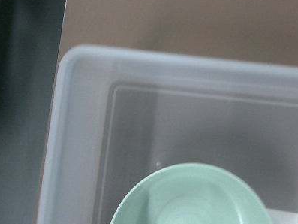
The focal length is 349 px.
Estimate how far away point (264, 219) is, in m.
0.270
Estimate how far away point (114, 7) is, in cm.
30.9
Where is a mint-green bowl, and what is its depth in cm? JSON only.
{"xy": [187, 211], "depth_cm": 28.5}
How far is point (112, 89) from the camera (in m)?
0.298
